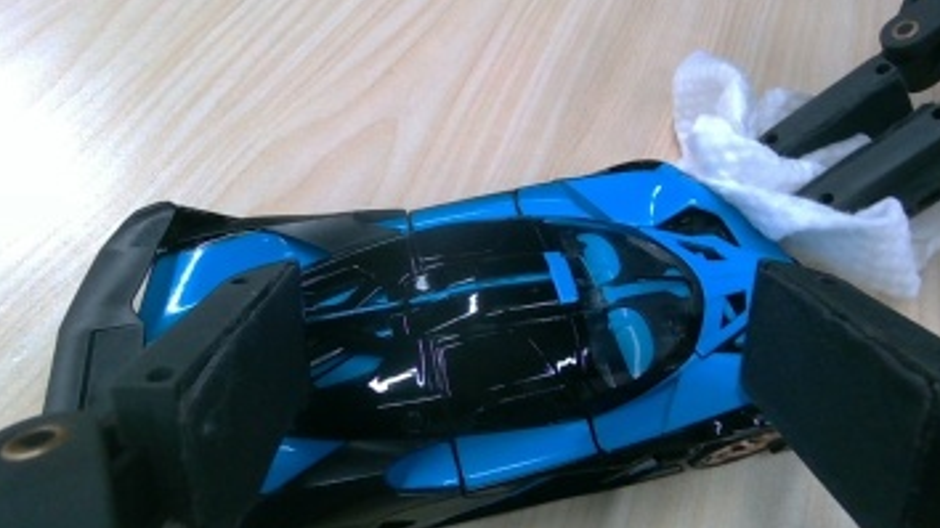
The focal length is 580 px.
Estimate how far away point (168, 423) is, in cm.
5.9
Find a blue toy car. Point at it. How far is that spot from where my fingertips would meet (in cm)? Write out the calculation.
Where the fingertips would meet: pixel (519, 295), depth ~ 11.4 cm
Blue toy car: pixel (527, 314), depth ~ 9.5 cm
Forward = object depth - fingertip depth = 9.5 - 11.4 = -1.9 cm
Right of the fingertips ~ 0.0 cm
Down from the fingertips ~ 0.2 cm
Total distance = sqrt(forward**2 + right**2 + down**2) = sqrt((-1.9)**2 + 0.0**2 + 0.2**2) = 1.9 cm
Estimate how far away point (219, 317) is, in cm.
7.2
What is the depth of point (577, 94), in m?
0.189
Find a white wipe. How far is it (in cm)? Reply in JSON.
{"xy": [869, 248], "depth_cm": 12.7}
